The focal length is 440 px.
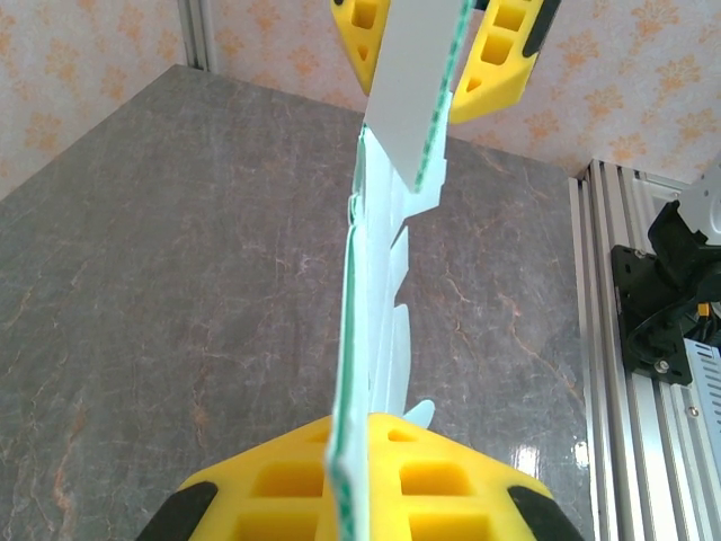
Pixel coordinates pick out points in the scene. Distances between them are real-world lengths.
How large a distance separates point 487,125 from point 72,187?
2.097 ft

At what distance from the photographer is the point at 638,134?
703 millimetres

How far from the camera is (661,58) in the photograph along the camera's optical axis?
0.619m

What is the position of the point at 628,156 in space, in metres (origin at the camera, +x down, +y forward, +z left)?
(-0.192, 0.732, -0.455)

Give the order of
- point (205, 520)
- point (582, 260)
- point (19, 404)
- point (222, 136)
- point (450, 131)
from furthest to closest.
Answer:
point (450, 131)
point (222, 136)
point (582, 260)
point (19, 404)
point (205, 520)

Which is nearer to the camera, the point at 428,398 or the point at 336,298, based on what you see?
the point at 428,398

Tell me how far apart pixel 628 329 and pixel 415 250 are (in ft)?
0.866

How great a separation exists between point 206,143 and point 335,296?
32.7cm

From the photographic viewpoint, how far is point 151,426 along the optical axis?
0.384 m

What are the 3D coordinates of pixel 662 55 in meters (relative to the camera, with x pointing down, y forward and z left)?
(-0.303, 0.617, -0.433)

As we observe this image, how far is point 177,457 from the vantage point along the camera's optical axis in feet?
1.219

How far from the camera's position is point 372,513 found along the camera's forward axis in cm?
5.7

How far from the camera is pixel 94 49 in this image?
1.977 ft

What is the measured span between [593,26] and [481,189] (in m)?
0.269

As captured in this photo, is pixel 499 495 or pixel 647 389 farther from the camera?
pixel 647 389

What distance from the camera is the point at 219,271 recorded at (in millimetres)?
502

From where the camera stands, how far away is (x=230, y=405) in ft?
1.332

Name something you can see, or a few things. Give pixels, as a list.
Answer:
- sheet (376,306)
